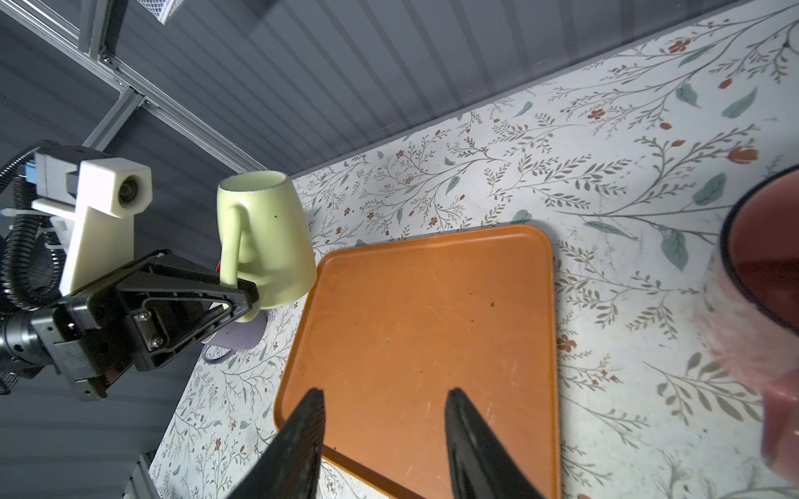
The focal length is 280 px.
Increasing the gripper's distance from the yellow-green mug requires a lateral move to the right.
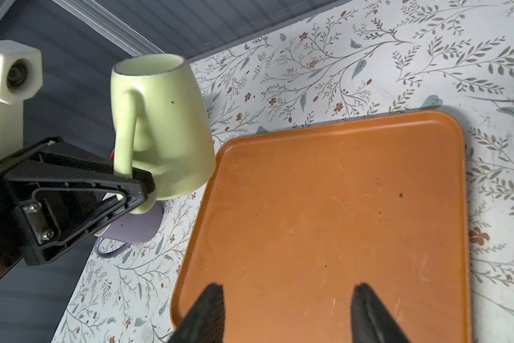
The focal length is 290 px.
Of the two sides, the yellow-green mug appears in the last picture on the left.
